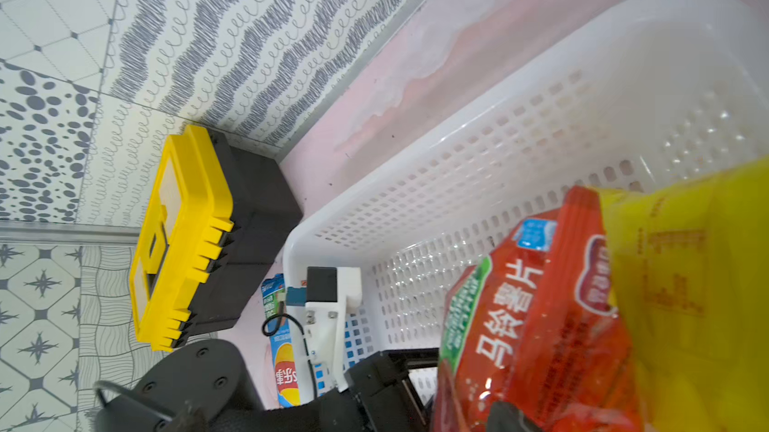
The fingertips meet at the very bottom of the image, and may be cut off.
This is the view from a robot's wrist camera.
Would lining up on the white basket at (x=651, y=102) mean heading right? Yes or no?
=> yes
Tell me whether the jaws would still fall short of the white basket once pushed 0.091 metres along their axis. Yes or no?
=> yes
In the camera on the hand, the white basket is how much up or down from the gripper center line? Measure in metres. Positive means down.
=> -0.079
